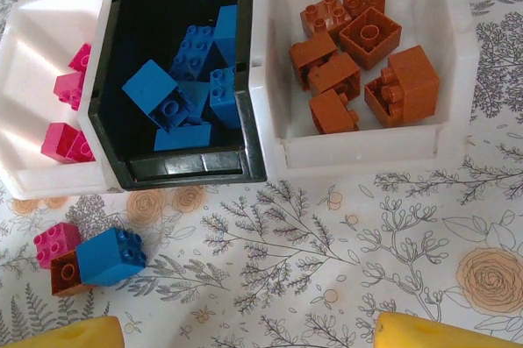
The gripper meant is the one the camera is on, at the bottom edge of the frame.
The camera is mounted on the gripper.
**I need to line up with the blue lego at x=153, y=90. How far sideways (millimeters)? Answer in JSON. Count left as positive.**
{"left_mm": 66}

**How far away from the fingertips is the blue brick at x=112, y=255 (millimeters)? Answer in JSON.**
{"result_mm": 195}

**How far does the pink brick at x=60, y=239 sit to either side of the jaws (millimeters)? Answer in JSON. Count left as positive.**
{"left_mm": 161}

**What advance is still needed to bring the fingertips level with the blue lego at x=153, y=90 (millimeters)? Answer in JSON.**
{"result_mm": 189}

